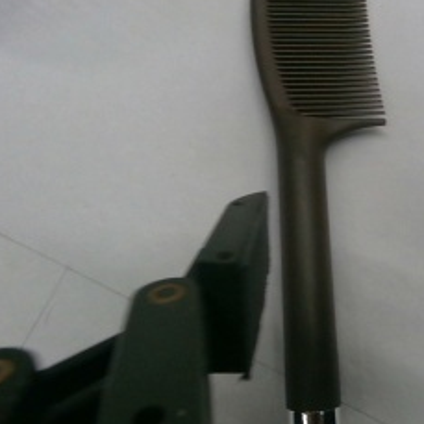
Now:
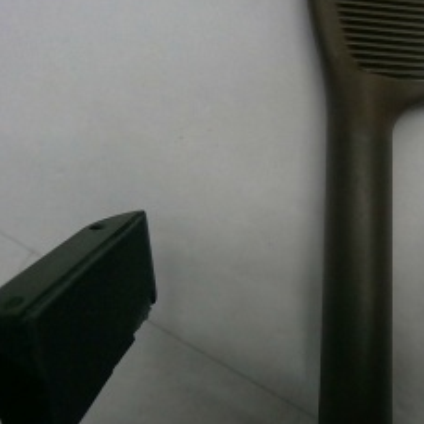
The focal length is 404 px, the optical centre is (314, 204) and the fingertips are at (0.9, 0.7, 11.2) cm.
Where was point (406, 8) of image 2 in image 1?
[328, 67]
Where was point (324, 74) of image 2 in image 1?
[273, 120]
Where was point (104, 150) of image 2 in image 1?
[117, 189]
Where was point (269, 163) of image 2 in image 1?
[238, 188]
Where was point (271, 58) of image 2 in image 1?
[234, 111]
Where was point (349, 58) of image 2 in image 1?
[289, 107]
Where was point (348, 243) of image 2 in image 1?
[295, 237]
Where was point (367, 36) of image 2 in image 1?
[301, 89]
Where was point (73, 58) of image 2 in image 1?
[90, 124]
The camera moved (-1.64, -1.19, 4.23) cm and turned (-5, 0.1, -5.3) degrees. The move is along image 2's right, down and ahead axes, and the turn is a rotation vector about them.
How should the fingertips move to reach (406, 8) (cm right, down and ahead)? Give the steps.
In image 1: (328, 67)
Lens distortion: small
Without the rotation = (328, 67) rotated by (5, -0.1, 5.3) degrees = (342, 28)
Parallax in x = 342 − 406 = -64 px
Pixels from centre = 342 − 314 = 28 px
Depth = (focal length × move right − pixels from centre × move ahead) ÷ parallax = (404 × (-1.64) − 28 × 4.23) ÷ (-64) = (-662.56 − 118.44) ÷ (-64) = -781 ÷ (-64) = 12.2 cm
Right of the camera = (x − centre x) × depth ÷ focal length = (406 − 314) × 12.2 ÷ 404 = 2.8 cm
Down from the camera = (y − centre y) × depth ÷ focal length = (8 − 204) × 12.2 ÷ 404 = -5.9 cm
Offset = (right, down, depth) − fingertips = (2.8, -5.9, 12.2) − (0.9, 0.7, 11.2) = (1.9, -6.6, 1.0) cm
Between the fingers? no
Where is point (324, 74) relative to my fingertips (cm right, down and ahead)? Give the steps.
In image 1: (273, 120)
Lens distortion: small
Without the rotation = (273, 120) rotated by (5, -0.1, 5.3) degrees = (281, 79)
Parallax in x = 281 − 324 = -43 px
Pixels from centre = 281 − 314 = -33 px
Depth = (focal length × move right − pixels from centre × move ahead) ÷ parallax = (404 × (-1.64) − (-33) × 4.23) ÷ (-43) = (-662.56 − (-139.59)) ÷ (-43) = -522.97 ÷ (-43) = 12.2 cm
Right of the camera = (x − centre x) × depth ÷ focal length = (324 − 314) × 12.2 ÷ 404 = 0.3 cm
Down from the camera = (y − centre y) × depth ÷ focal length = (74 − 204) × 12.2 ÷ 404 = -3.9 cm
Offset = (right, down, depth) − fingertips = (0.3, -3.9, 12.2) − (0.9, 0.7, 11.2) = (-0.6, -4.6, 1.0) cm
Between the fingers? no
